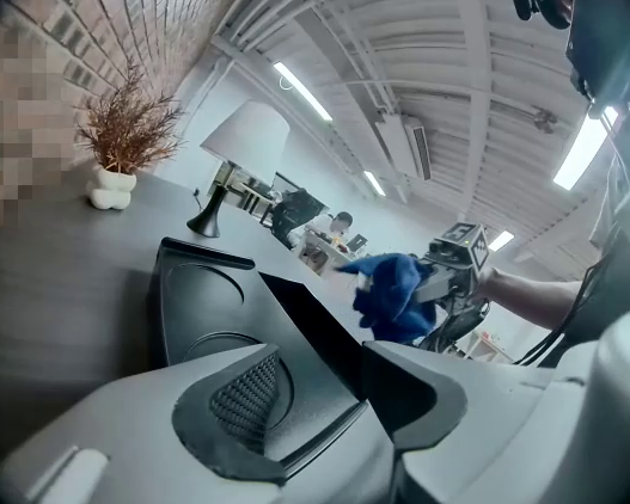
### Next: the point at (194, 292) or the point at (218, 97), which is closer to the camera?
point at (194, 292)

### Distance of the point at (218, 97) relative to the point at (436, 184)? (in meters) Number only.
4.38

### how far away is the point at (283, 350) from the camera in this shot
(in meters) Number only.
0.16

